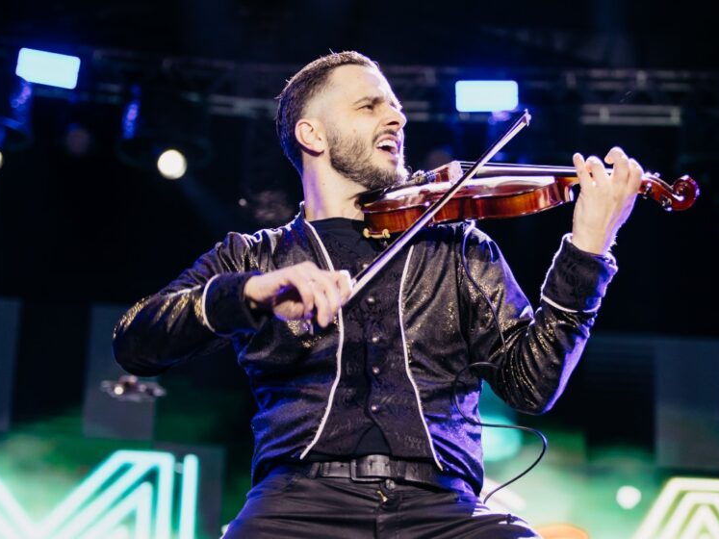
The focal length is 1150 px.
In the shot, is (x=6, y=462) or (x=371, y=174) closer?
(x=371, y=174)

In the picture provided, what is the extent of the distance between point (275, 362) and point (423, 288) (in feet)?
1.34

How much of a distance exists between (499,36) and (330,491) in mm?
5028

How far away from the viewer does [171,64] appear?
23.5 ft

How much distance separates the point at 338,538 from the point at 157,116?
15.9 feet

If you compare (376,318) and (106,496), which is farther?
(106,496)

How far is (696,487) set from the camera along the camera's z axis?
716 centimetres

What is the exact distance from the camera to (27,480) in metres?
7.27

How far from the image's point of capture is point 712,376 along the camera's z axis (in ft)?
24.5

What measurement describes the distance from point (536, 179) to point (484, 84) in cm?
421

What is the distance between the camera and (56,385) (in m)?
7.54

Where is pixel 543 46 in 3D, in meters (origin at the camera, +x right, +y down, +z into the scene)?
(1.15, -1.40, 7.14)

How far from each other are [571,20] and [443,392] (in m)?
4.68

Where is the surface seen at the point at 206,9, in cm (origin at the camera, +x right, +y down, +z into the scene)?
(-89, -152, 676)

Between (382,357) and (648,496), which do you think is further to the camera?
(648,496)

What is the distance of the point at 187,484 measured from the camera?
729 centimetres

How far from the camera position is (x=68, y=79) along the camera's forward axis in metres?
6.97

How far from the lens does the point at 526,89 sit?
7001 mm

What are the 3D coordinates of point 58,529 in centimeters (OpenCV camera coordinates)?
(-184, 159, 716)

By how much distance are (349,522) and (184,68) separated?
5.16m

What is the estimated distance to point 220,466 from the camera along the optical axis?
737 centimetres
